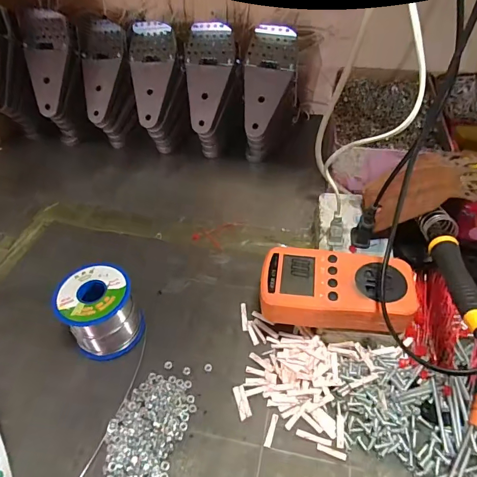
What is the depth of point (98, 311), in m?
0.331
